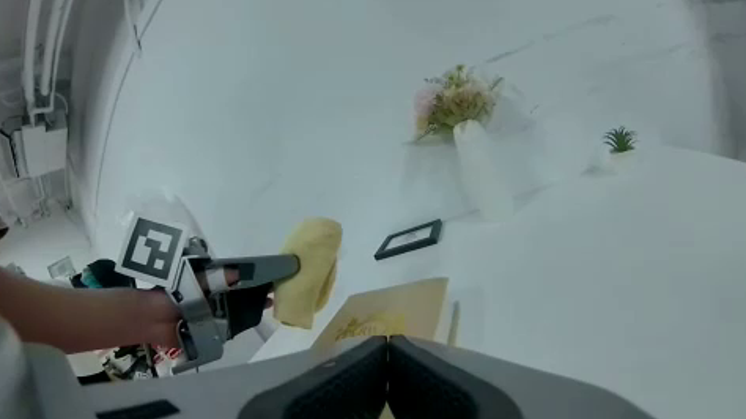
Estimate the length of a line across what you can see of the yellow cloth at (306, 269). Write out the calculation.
Physical size ≈ 14.3 cm
Endpoints: (297, 327), (315, 218)
Size in the image = sqrt((315 - 297)^2 + (327 - 218)^2) = 110 px
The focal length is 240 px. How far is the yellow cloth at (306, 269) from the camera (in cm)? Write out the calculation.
Depth = focal length * physical size / size in the image = 240 * 14.3 / 110 = 31.2 cm
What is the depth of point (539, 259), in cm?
29.2
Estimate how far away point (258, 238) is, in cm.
81.9
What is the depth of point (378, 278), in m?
0.463
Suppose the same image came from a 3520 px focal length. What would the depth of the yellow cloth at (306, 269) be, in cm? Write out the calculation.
Depth = focal length * physical size / size in the image = 3520 * 14.3 / 110 = 457.6 cm
